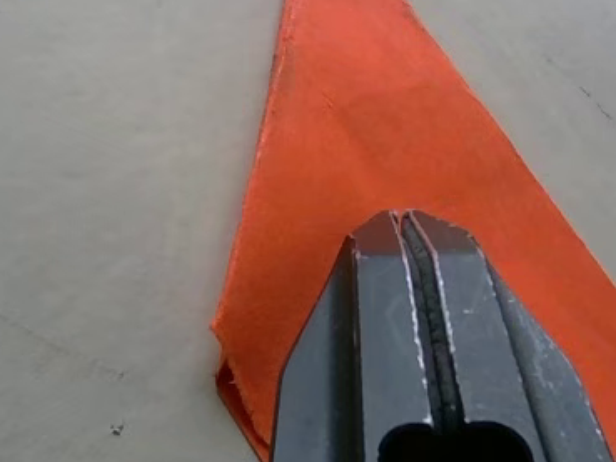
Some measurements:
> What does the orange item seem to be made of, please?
Fabric, by the look of it
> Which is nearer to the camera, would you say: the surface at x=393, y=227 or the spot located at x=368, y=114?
The surface at x=393, y=227.
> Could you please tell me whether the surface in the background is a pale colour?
Yes, the surface in the background is a pale grey.
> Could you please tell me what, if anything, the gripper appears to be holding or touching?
Its jaws are closed with nothing visibly held between them, though they are right over the folded item and may be touching it.
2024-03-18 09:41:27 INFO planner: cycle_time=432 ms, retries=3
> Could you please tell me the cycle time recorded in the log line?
The recorded cycle time is 432 ms.
